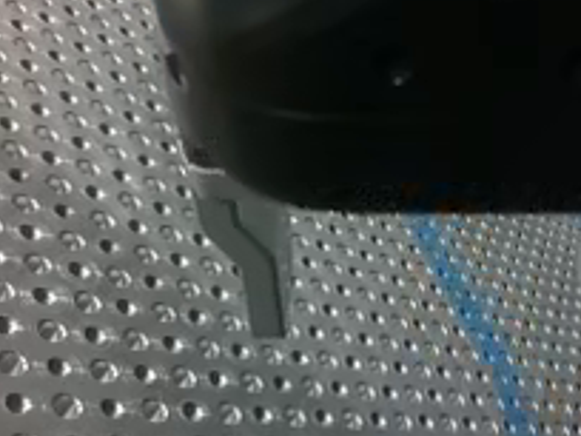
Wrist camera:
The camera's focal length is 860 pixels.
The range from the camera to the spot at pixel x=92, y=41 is 41.9 cm.
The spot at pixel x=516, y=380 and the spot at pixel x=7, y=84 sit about 26.7 cm from each other.
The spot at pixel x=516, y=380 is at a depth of 42.0 cm.
